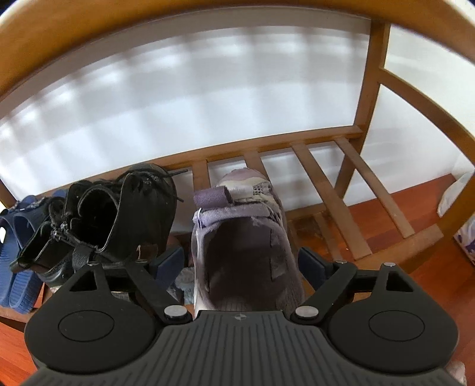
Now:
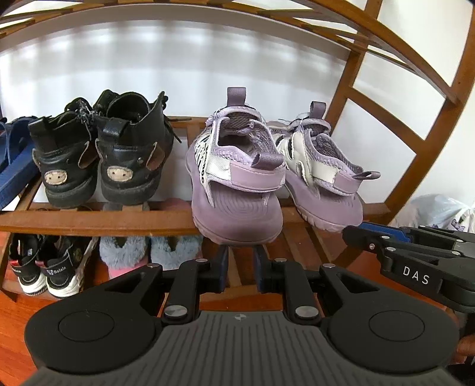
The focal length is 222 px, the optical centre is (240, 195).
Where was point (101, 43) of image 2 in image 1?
[66, 102]
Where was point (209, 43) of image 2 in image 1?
[189, 60]
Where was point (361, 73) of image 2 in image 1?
[390, 46]
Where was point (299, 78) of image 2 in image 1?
[317, 71]
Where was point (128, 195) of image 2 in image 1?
hidden
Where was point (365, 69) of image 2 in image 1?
[395, 40]
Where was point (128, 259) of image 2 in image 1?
hidden
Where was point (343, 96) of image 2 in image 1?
[374, 81]
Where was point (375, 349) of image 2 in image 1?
on the gripper
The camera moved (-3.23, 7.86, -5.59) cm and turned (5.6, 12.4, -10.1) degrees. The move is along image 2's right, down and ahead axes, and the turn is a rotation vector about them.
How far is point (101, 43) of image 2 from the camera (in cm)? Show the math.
Same point in image 1: (66, 102)
Lens distortion: too large to triangulate
Depth: about 21.2 cm
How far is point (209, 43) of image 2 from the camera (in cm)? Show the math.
Same point in image 1: (189, 60)
Lens distortion: too large to triangulate
Depth: about 26.1 cm
